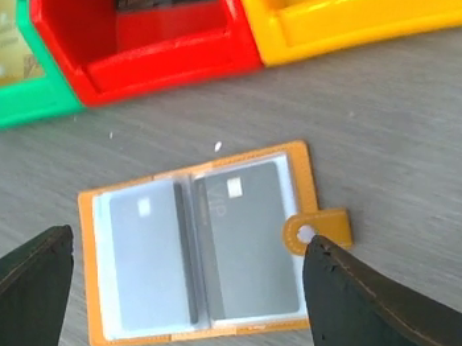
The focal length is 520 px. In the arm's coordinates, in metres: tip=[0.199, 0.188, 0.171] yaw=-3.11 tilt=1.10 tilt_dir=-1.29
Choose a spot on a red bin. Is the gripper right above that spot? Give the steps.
Red bin: at (159, 61)
Spot straight below the gripper: (312, 256)
Error right in the picture ≈ -0.074 m
Error up in the picture ≈ 0.109 m
Picture right, in the arm's axes = (cos(yaw), sin(yaw)) = (cos(-3.11), sin(-3.11)) = (-1.000, -0.032)
Picture up, in the arm's axes = (-sin(yaw), cos(yaw)) = (0.032, -1.000)
Move = error right · picture right + error up · picture up = -0.074 · (-1.000, -0.032) + 0.109 · (0.032, -1.000) = (0.077, -0.107) m
Goal = tip + move = (0.199, 0.188) + (0.077, -0.107) = (0.276, 0.081) m
Length of the move = √(0.077² + (-0.107)²) = 0.132 m
Lined up (within 0.02 m)? 0.132 ≥ 0.02, so no
